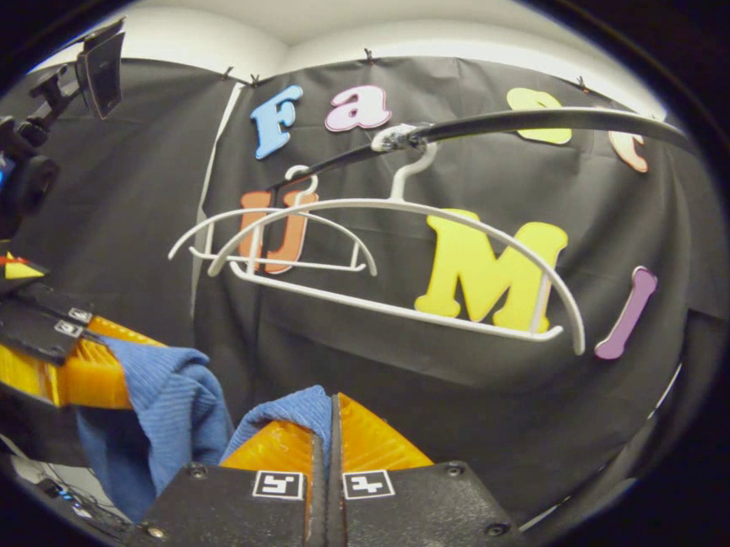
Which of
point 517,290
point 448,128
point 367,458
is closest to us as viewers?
point 367,458

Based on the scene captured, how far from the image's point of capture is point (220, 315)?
0.74 meters

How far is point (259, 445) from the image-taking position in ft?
0.24

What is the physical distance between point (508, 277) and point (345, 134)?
607 millimetres

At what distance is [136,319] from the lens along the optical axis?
65.4cm

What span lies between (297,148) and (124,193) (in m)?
0.62

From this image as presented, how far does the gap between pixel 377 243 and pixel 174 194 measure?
0.67 m

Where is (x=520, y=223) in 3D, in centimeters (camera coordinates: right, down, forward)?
(38.1, -14.1, 57.0)

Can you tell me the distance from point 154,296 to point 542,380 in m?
1.19

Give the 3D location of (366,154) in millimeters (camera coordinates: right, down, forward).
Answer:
(5, -143, 263)

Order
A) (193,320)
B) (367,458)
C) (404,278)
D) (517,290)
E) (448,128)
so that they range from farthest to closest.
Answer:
(193,320), (404,278), (517,290), (448,128), (367,458)

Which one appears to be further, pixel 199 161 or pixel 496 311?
pixel 199 161

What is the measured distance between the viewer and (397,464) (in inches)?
2.64

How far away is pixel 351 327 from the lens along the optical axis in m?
0.70

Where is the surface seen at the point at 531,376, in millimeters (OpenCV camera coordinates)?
(443, 284, 560)

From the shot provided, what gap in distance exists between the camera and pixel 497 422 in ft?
1.89

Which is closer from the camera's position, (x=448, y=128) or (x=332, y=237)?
(x=448, y=128)

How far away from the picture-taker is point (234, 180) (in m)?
0.79

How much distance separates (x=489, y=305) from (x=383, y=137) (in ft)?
1.63

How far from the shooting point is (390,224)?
2.213ft

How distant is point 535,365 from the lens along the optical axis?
0.56m

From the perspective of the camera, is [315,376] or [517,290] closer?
[517,290]

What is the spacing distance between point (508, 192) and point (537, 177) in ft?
0.36
